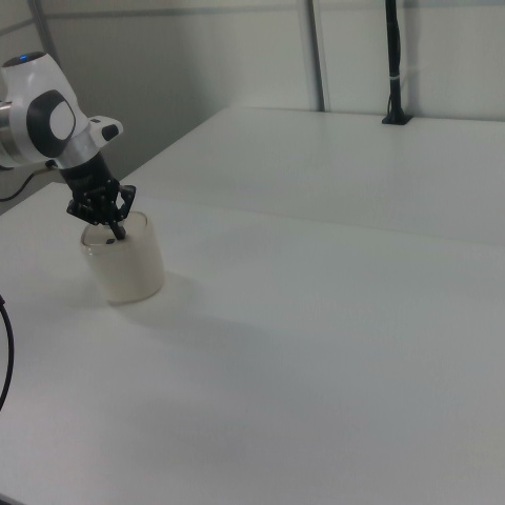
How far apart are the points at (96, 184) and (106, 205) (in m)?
0.058
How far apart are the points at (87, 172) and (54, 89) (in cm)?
15.1
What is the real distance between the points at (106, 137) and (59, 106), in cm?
13.9
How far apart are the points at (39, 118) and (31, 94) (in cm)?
4.6
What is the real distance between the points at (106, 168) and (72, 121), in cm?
14.0
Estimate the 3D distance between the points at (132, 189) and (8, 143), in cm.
25.7
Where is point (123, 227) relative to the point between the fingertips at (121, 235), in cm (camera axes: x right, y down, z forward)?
0.9, -1.3, -1.8
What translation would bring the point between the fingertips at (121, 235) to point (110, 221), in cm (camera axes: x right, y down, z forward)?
-1.1, -2.4, -3.0
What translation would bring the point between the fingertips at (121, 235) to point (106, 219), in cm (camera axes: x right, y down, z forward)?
-1.5, -2.8, -4.1
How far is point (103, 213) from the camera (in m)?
1.153
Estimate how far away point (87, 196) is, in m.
1.127
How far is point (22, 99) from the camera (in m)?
0.922
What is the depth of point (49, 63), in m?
0.974
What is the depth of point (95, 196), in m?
1.129
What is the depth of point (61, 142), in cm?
94.8
